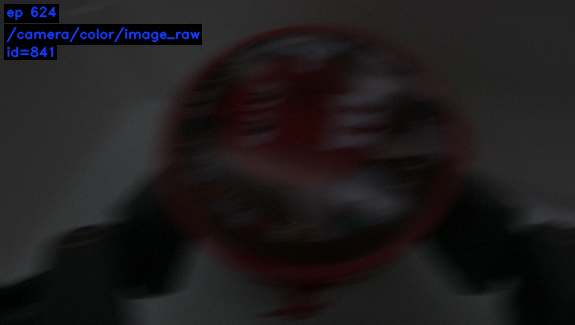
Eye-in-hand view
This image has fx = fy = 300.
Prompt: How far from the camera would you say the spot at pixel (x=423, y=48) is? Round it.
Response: 9cm

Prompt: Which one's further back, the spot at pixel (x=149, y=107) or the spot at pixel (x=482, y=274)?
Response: the spot at pixel (x=149, y=107)

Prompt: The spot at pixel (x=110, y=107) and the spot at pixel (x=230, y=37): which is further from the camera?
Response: the spot at pixel (x=110, y=107)

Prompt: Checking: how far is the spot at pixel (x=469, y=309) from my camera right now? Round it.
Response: 11cm

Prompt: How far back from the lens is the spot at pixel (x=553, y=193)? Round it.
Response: 12cm

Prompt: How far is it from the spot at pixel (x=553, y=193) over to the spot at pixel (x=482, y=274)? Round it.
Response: 8cm

